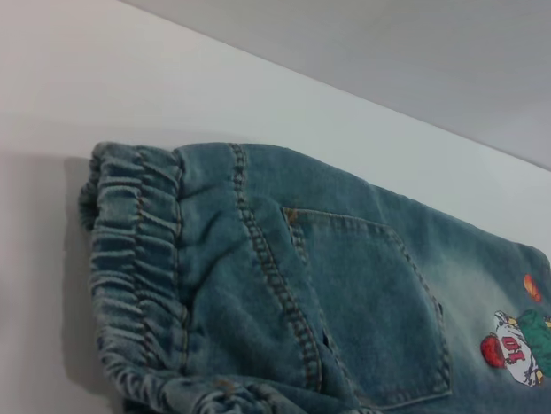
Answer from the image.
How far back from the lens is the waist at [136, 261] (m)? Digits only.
0.233
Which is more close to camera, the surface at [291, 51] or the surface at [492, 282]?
surface at [291, 51]
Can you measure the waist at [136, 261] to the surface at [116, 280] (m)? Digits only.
0.012
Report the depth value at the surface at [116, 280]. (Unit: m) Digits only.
0.225
